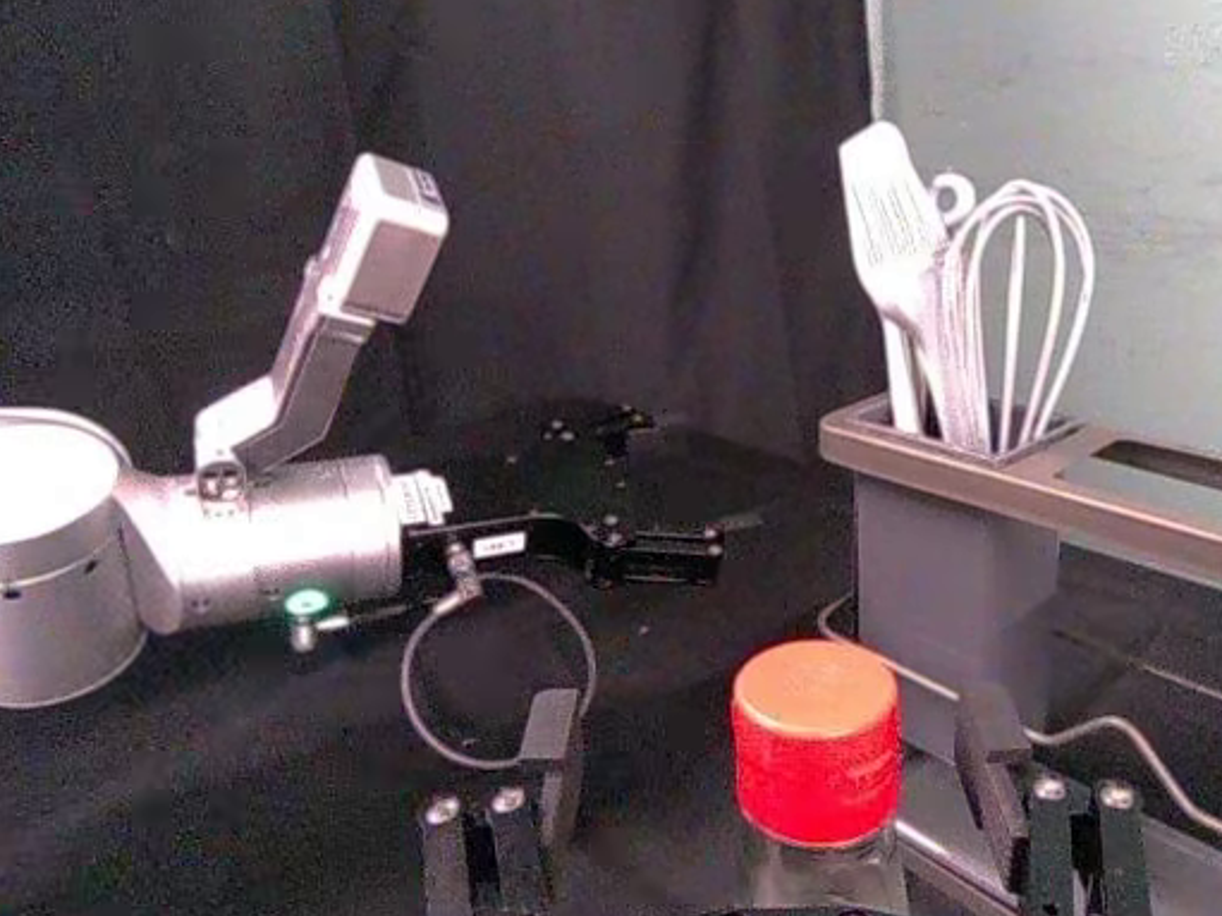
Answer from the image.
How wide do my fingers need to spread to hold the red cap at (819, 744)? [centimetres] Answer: Around 2.9 centimetres
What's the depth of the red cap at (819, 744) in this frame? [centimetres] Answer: Around 15.4 centimetres
